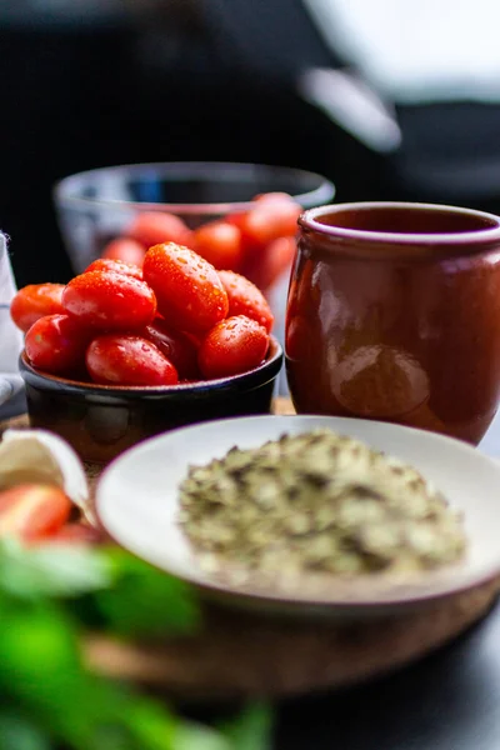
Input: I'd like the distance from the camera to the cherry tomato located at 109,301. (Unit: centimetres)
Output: 53.0
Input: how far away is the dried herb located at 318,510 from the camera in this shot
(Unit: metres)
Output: 0.453
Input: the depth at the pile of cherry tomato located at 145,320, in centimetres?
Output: 54.1
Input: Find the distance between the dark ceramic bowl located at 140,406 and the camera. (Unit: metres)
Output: 0.531
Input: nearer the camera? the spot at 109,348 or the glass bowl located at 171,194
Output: spot at 109,348
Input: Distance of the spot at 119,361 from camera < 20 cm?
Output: No.
